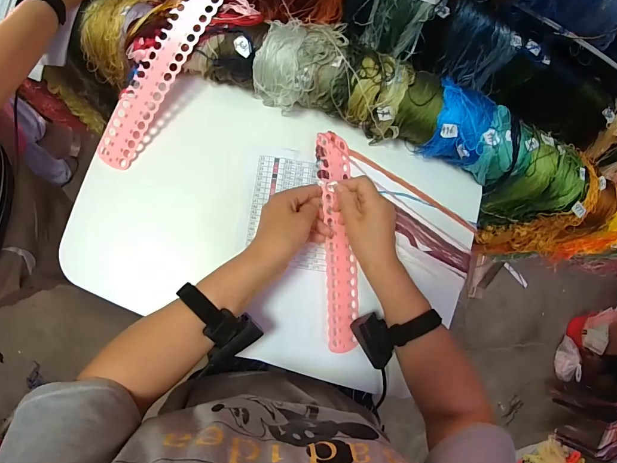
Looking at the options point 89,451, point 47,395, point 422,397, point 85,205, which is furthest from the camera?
point 85,205

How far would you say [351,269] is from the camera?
50.8 centimetres

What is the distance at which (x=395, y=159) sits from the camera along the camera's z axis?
1.785 ft

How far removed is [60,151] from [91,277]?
111.1 centimetres

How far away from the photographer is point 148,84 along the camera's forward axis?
17.40 inches

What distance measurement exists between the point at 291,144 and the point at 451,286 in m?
0.318

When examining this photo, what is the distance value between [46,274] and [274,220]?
50.9cm

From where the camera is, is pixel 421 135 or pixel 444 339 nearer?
pixel 444 339

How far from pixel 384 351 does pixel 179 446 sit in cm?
28.2

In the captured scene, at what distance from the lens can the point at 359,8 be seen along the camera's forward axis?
0.493m

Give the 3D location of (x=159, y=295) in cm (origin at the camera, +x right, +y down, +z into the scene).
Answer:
(-20.1, 8.9, 47.1)

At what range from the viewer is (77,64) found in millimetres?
468

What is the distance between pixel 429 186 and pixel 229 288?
0.344m

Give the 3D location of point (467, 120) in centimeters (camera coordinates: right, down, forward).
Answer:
(22.1, -14.5, 45.1)

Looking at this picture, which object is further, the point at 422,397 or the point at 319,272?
the point at 319,272

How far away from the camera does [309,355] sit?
484mm

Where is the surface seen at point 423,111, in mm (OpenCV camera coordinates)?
(158, -156, 457)

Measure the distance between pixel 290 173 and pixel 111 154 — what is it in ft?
0.855

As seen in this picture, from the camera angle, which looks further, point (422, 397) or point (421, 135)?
point (421, 135)

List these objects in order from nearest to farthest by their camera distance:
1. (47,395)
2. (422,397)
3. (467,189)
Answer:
(47,395) → (422,397) → (467,189)

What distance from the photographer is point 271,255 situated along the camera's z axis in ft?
1.286

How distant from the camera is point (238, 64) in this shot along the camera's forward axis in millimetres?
449

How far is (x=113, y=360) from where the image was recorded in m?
0.312
